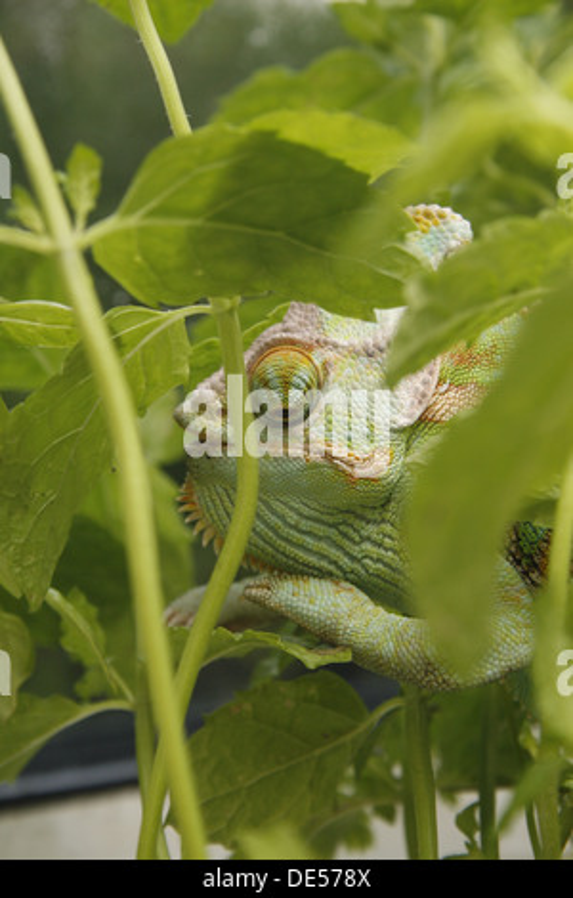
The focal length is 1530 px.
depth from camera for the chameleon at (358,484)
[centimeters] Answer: about 29.2 centimeters
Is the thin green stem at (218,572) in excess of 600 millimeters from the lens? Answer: no
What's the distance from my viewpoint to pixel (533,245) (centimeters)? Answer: about 21.5 centimeters
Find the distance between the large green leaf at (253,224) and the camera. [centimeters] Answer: about 23.4 centimeters
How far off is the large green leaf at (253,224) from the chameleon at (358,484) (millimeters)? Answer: about 74 millimeters
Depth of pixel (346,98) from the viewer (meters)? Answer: about 0.239 meters
